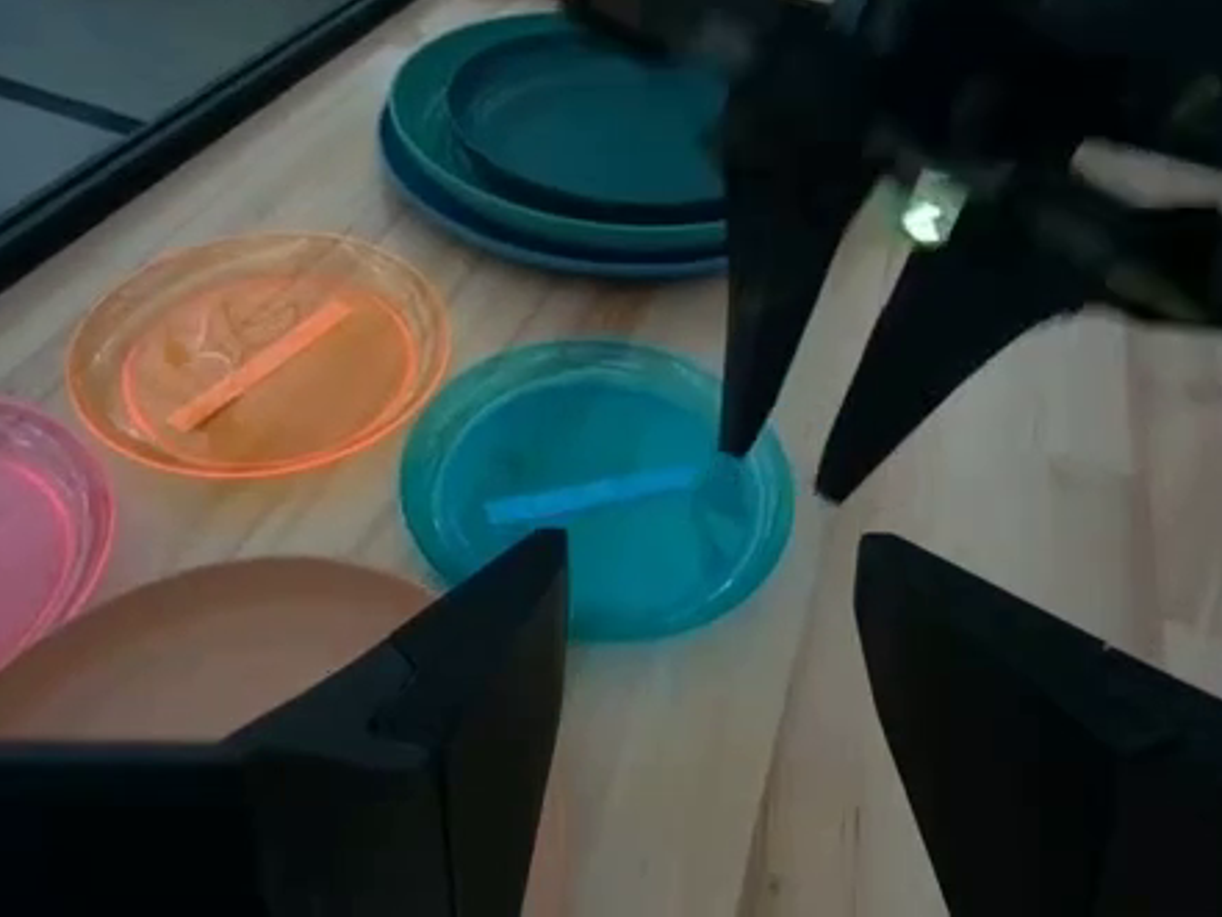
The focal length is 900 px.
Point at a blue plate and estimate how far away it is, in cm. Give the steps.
Location: (563, 441)
Endpoints: (403, 490), (791, 490)
Apparent span = 791 − 403 = 388 px
True span ≈ 16.0 cm
Distance from the camera = focal length × true span / apparent span = 900 × 16.0 / 388 = 37.1 cm
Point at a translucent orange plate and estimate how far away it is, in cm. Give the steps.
Location: (261, 353)
Endpoints: (70, 354), (447, 354)
Apparent span = 447 − 70 = 377 px
True span ≈ 16.1 cm
Distance from the camera = focal length × true span / apparent span = 900 × 16.1 / 377 = 38.4 cm
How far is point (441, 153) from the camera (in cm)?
49.1
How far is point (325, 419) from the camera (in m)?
0.38
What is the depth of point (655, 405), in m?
0.41
